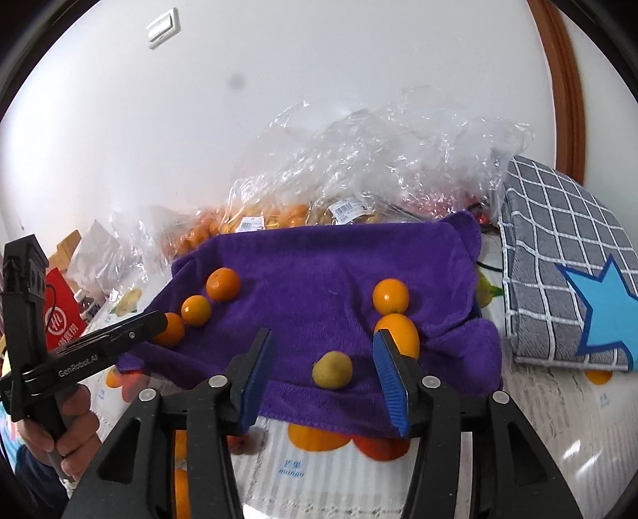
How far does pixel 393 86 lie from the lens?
12.66 inches

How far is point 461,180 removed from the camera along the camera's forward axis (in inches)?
9.90

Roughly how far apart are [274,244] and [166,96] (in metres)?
0.447

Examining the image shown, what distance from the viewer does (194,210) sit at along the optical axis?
425 mm

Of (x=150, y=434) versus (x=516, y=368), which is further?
(x=516, y=368)

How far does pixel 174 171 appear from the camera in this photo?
456 mm

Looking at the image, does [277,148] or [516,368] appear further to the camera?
[277,148]

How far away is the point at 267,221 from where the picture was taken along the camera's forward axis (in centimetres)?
35.9

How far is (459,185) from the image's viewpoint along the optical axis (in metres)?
0.257

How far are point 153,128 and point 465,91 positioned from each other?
658mm

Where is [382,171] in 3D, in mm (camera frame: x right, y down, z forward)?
(86, -143, 327)

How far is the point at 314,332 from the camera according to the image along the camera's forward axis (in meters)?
0.208

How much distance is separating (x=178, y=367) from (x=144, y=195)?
55.9 centimetres

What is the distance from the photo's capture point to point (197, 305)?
232 mm

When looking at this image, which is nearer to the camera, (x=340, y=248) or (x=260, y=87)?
(x=340, y=248)

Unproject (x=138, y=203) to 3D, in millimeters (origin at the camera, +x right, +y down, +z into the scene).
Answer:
(-506, -187, 513)

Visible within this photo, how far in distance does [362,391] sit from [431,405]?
0.309ft

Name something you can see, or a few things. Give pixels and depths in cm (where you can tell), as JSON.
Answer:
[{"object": "small yellow-green fruit", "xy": [332, 369], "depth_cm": 15.2}, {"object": "red packet", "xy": [60, 323]}, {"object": "blue star", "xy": [613, 313]}]
